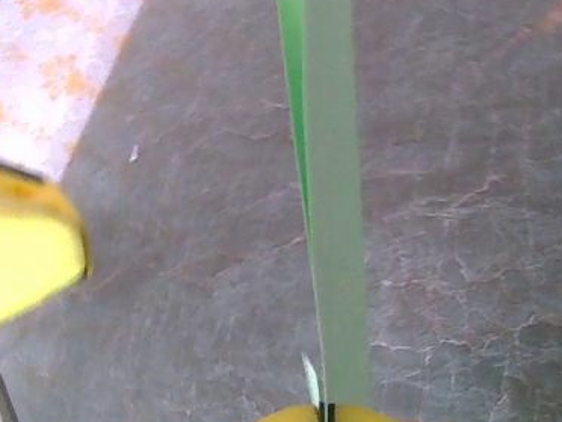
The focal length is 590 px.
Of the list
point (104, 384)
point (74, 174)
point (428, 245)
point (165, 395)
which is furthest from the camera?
point (74, 174)

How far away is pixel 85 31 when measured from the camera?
718 mm

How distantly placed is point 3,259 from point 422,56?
212 millimetres

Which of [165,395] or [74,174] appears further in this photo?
[74,174]

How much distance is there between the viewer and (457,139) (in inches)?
9.72

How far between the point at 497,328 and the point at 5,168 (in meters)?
0.168

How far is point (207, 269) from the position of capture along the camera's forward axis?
0.367 metres

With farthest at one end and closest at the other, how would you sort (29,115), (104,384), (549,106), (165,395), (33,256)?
1. (29,115)
2. (104,384)
3. (165,395)
4. (549,106)
5. (33,256)

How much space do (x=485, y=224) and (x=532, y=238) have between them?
0.021m

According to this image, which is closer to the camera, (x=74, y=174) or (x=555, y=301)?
(x=555, y=301)

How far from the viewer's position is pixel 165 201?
45.0cm

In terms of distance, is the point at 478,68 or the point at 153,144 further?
the point at 153,144

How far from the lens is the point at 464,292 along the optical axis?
0.217 metres

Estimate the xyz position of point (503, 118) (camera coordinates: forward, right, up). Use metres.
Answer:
(0.231, 0.090, 0.037)

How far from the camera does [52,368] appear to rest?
50.3 centimetres

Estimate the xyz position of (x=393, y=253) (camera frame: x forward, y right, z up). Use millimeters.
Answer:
(252, 49, -18)

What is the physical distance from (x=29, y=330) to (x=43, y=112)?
26.4cm

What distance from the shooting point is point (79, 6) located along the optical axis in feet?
2.326

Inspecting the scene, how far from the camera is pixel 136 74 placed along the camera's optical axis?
61.6 centimetres

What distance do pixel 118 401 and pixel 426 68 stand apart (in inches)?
11.23

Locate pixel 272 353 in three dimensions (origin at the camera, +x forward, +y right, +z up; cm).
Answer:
(29.1, -0.4, -7.0)

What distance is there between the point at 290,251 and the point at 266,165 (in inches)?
2.78

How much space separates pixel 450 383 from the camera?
0.208 m
